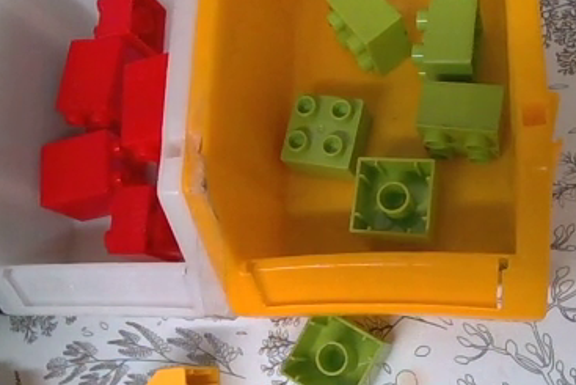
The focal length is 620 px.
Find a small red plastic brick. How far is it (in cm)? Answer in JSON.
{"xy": [132, 13], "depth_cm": 30.4}
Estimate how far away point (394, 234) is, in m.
0.24
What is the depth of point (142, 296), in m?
0.26
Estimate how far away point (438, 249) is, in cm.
25.5
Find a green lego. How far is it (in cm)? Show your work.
Position in the image: (366, 22)
Opposite edges: (344, 44), (393, 6)
Apparent span = sqrt((393 - 344)^2 + (44 - 6)^2) = 62 px
Actual span: about 2.5 cm
Distance = focal length * actual span / apparent span = 620 * 2.5 / 62 = 25.0 cm
